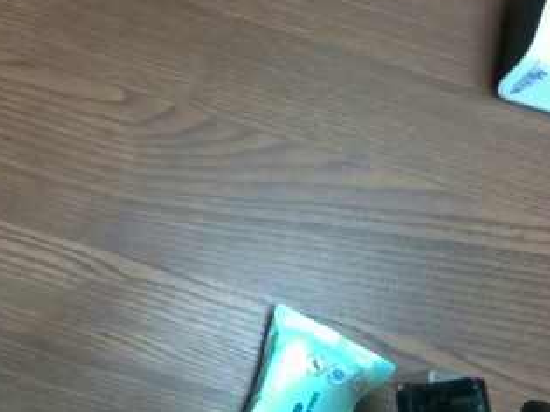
Along the viewing direction, how far away is pixel (91,405)? Give it in centimeters. A rough figure will do.
36 centimetres
Which is more close to camera, pixel (275,7) or pixel (140,309)?
Pixel (140,309)
Please compute the straight-line distance between pixel (91,405) and pixel (140,309). Give it in centimeters. A rough figure will do.
7 centimetres
Please report the distance between the lens and pixel (70,98). Give it in centimeters. A rough figure will do.
41 centimetres
distance camera pixel (240,205)
Give it in centimeters. A rough figure will do.
42 centimetres
what is distance of pixel (206,362) to the camera
Give it in centimeters. A rough figure will do.
39 centimetres
What's the camera's distance to pixel (14,81)? Give it in centimeters. A rough figure will do.
41 centimetres
